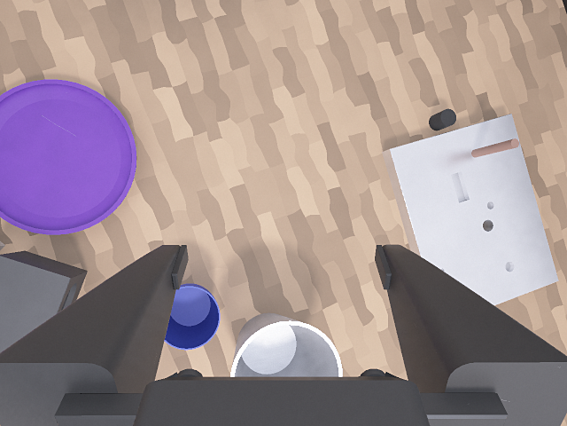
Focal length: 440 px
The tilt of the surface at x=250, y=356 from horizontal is 0 degrees.
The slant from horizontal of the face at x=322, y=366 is 82 degrees.
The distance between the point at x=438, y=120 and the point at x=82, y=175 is 0.343 metres.
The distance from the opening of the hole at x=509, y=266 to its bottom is 0.005 metres.
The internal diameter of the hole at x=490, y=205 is 0.008 metres.
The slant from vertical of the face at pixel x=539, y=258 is 90 degrees.
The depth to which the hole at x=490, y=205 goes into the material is 0.005 metres.
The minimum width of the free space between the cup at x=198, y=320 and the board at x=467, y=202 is 0.203 metres.
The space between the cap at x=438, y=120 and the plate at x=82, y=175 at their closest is 0.293 metres.
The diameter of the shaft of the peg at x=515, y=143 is 0.008 metres.
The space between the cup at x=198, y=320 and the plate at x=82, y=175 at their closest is 0.086 metres.
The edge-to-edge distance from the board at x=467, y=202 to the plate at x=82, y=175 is 0.239 metres.
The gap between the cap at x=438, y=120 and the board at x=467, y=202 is 0.005 metres.
